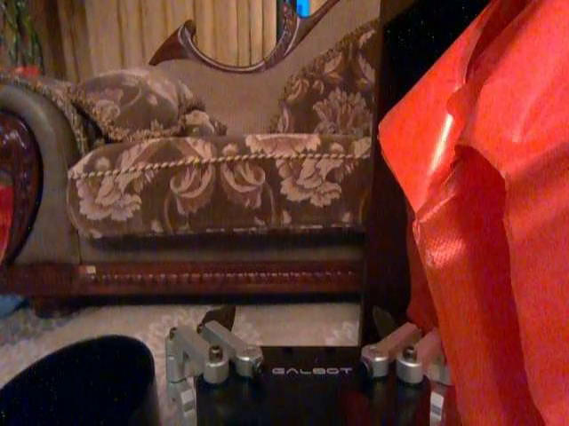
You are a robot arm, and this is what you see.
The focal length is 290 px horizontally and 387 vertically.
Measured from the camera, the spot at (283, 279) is 101 cm away.
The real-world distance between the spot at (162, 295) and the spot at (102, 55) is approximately 194 cm.
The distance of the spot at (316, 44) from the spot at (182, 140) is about 113 cm.
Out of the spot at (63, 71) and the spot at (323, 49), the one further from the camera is the spot at (63, 71).
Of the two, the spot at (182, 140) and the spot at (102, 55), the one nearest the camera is the spot at (182, 140).
